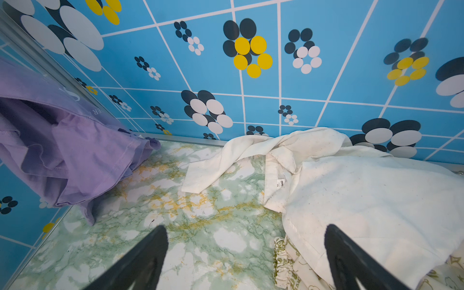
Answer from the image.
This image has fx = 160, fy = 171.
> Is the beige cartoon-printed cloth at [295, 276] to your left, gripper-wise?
No
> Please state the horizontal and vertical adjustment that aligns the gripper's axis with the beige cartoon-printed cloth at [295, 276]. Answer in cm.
Move the gripper 10.0 centimeters right and 26.8 centimeters down.
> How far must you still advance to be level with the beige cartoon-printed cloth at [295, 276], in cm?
10.3 centimeters more.
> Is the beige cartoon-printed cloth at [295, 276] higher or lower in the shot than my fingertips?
In the shot, the beige cartoon-printed cloth at [295, 276] appears lower than the fingertips.
